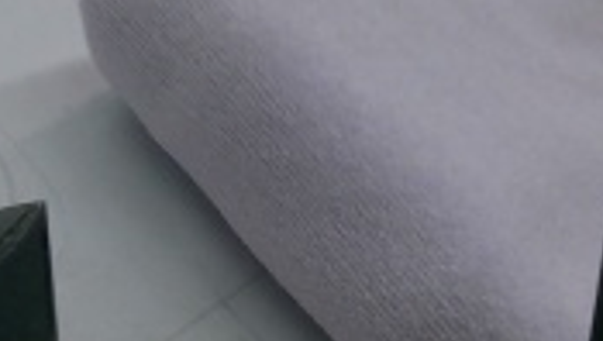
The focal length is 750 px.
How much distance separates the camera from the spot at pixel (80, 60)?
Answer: Approximately 19.7cm.
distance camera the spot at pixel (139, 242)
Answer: Approximately 16.2cm.
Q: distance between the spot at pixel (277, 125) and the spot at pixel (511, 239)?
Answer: Approximately 4.9cm.
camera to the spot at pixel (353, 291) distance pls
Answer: Approximately 14.1cm.
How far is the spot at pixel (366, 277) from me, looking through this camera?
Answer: Approximately 13.9cm.
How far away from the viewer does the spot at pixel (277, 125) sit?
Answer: Approximately 14.7cm.
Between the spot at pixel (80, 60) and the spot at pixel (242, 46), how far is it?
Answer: Approximately 6.6cm.
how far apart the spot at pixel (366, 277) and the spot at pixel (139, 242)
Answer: Approximately 5.3cm.
